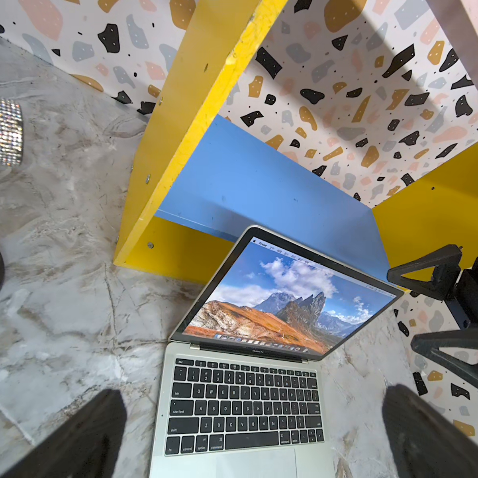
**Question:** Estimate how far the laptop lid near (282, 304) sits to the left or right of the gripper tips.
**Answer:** Right 3.6 centimeters

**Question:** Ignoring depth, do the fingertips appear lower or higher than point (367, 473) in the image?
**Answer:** Higher

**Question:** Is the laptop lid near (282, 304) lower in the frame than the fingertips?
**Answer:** No

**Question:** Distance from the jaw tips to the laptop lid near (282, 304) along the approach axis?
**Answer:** About 21.9 centimeters

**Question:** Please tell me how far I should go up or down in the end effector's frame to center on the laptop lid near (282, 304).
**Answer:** Down 13.0 centimeters

